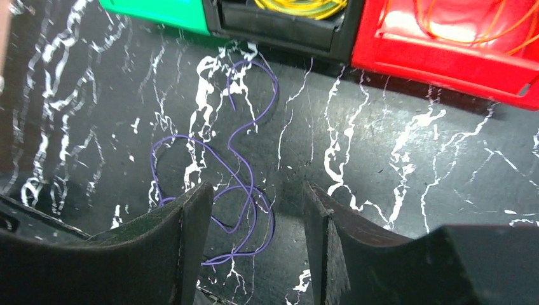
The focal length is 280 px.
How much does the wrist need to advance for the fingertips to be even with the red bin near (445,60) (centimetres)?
approx. 7.1 centimetres

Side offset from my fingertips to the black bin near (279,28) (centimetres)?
1.7 centimetres to the right

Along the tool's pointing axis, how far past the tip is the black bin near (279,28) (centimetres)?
approx. 12.0 centimetres

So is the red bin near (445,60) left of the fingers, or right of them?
right

